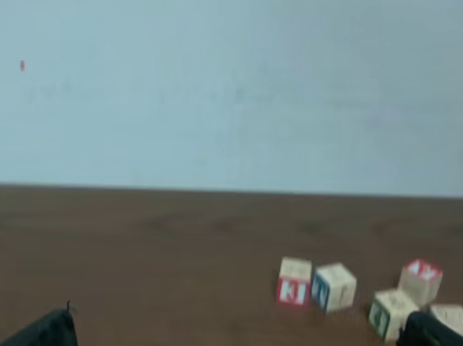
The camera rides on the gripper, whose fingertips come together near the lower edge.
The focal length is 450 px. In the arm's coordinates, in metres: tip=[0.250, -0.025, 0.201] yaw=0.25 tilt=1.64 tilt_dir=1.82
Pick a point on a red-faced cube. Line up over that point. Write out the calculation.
Red-faced cube: at (296, 271)
Where the gripper would land: below the image
Offset right in the image ≈ 0.070 m
Offset up in the image ≈ 0.288 m
Image right, in the arm's axes = (cos(yaw), sin(yaw)) = (cos(0.25), sin(0.25)) = (0.969, 0.247)
Image up, in the arm's axes = (-sin(yaw), cos(yaw)) = (-0.247, 0.969)
Move = offset right * image right + offset up * image up = 0.070 * (0.969, 0.247) + 0.288 * (-0.247, 0.969) = (-0.003, 0.296) m
New position = tip + move = (0.250, -0.025) + (-0.003, 0.296) = (0.247, 0.271) m
Length of the move = sqrt((-0.003)^2 + 0.296^2) = 0.296 m
Already lined up (within 0.02 m)? 0.296 >= 0.02, so no
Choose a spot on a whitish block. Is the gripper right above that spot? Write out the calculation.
Whitish block: at (393, 306)
Where the gripper would land: below the image
Offset right in the image ≈ 0.152 m
Offset up in the image ≈ 0.243 m
Image right, in the arm's axes = (cos(yaw), sin(yaw)) = (cos(0.25), sin(0.25)) = (0.969, 0.247)
Image up, in the arm's axes = (-sin(yaw), cos(yaw)) = (-0.247, 0.969)
Move = offset right * image right + offset up * image up = 0.152 * (0.969, 0.247) + 0.243 * (-0.247, 0.969) = (0.087, 0.273) m
New position = tip + move = (0.250, -0.025) + (0.087, 0.273) = (0.337, 0.248) m
Length of the move = sqrt(0.087^2 + 0.273^2) = 0.287 m
Lined up (within 0.02 m)? 0.287 >= 0.02, so no
